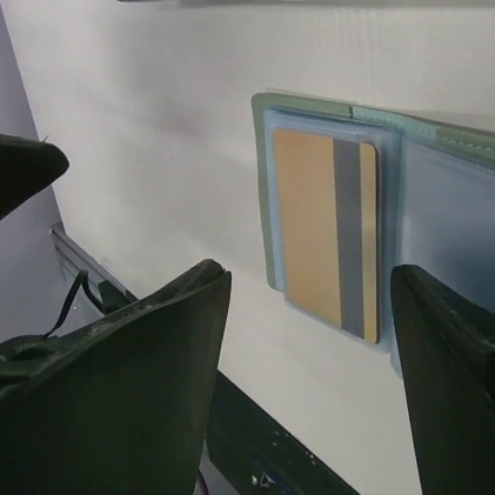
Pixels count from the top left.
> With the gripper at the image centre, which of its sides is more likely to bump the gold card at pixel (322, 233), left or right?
Right
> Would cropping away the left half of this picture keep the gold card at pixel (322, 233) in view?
Yes
